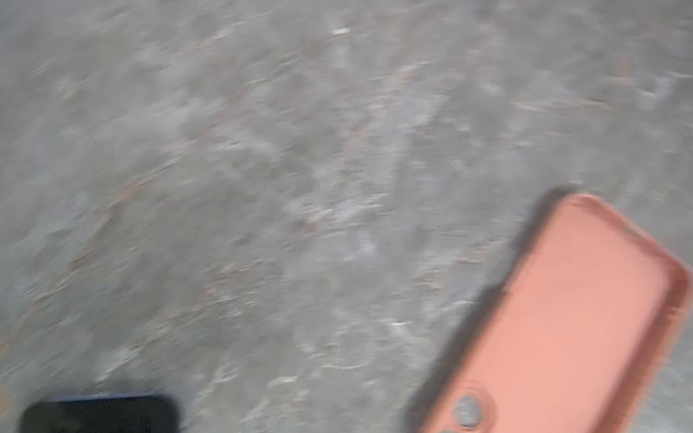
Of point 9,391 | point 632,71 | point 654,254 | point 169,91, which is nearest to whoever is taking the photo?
point 9,391

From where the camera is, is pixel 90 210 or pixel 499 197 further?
pixel 499 197

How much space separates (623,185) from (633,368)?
0.287 feet

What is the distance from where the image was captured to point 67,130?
207 mm

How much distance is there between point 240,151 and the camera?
0.221 m

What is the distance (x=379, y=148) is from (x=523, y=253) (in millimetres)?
87

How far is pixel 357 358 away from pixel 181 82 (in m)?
0.159

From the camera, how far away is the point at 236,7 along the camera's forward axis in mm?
243

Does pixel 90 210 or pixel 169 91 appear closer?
pixel 90 210

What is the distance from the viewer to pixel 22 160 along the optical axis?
0.198 meters

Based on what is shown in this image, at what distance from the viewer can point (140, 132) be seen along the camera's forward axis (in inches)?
8.41

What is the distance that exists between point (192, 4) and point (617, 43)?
0.764 feet

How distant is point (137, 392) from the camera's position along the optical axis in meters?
0.181

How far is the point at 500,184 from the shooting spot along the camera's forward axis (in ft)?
0.801

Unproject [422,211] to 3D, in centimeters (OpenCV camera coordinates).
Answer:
(3.6, -0.1, 23.2)

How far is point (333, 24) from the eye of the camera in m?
0.251

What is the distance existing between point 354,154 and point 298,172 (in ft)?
0.101

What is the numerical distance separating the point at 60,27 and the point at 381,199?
0.188m

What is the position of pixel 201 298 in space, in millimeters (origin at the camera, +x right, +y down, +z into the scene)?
(-70, 37, 198)

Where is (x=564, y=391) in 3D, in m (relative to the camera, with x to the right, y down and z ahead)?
(0.102, 0.080, 0.221)

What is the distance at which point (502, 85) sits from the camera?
0.260 m

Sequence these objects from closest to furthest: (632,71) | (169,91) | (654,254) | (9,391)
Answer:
1. (9,391)
2. (169,91)
3. (654,254)
4. (632,71)

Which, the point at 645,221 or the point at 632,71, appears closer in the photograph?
the point at 645,221
